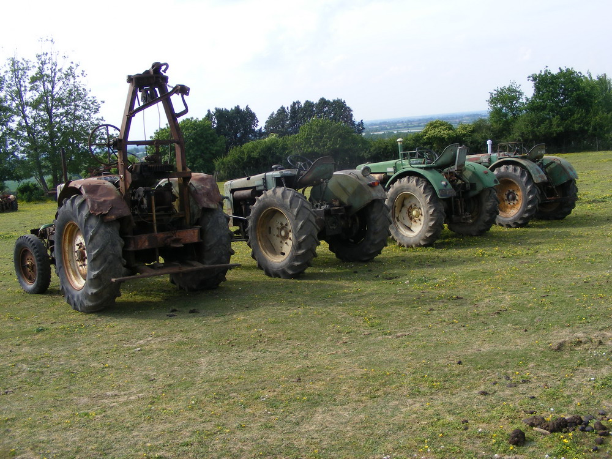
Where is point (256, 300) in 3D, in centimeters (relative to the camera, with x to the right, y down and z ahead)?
(-62, 89, 796)

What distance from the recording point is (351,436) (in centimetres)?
392

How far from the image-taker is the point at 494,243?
39.0 feet

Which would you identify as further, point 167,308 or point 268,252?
point 268,252

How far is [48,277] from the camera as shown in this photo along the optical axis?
9000mm

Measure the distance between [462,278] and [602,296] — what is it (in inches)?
80.3

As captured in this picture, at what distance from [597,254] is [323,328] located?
546cm

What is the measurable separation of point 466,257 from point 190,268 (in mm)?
4895

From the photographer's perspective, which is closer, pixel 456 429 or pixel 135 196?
pixel 456 429

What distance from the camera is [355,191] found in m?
10.4

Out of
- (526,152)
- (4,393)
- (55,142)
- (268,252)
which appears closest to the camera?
(4,393)

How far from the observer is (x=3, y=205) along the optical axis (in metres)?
34.4

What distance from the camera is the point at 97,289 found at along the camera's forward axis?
24.5ft

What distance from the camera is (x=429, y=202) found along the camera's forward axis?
11.9 m

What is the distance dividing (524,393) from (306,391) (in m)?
1.55

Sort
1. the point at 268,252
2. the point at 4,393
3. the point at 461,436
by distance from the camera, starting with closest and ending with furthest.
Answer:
the point at 461,436 < the point at 4,393 < the point at 268,252

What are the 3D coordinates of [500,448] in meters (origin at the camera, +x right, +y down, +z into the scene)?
(1.12, 1.26, 3.65)

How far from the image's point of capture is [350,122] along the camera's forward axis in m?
64.4

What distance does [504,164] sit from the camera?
47.6ft

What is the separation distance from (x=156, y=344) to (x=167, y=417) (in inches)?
75.7

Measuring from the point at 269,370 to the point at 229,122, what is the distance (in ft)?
197

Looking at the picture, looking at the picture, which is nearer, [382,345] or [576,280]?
[382,345]

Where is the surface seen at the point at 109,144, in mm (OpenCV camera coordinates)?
(-2404, -1043, 7734)
